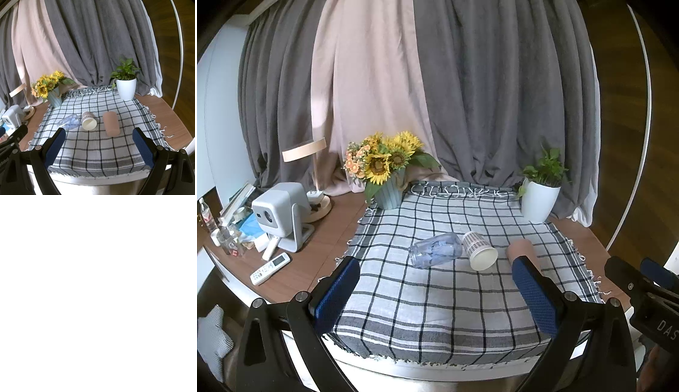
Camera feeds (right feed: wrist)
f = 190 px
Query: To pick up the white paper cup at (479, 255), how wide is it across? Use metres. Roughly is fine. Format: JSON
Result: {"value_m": 0.06}
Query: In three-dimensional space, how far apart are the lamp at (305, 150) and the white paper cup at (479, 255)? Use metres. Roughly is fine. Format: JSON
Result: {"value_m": 0.59}
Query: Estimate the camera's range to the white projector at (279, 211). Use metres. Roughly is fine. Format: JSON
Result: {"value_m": 0.36}
